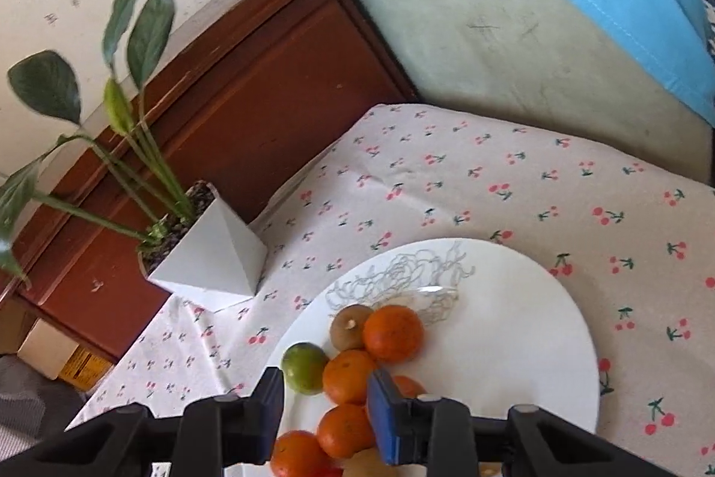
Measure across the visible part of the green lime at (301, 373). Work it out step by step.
True size ≈ 2.9 cm
Edges: (297, 392), (308, 343)
Apparent size = √((308 - 297)² + (392 - 343)²) = 50 px
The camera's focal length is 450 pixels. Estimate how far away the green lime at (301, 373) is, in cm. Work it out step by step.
Depth = focal length · true size / apparent size = 450 · 2.9 / 50 = 26.1 cm
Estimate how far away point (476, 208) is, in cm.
27.6
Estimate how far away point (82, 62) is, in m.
0.62
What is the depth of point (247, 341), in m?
0.34
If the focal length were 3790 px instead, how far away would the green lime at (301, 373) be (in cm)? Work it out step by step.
Depth = focal length · true size / apparent size = 3790 · 2.9 / 50 = 219.8 cm
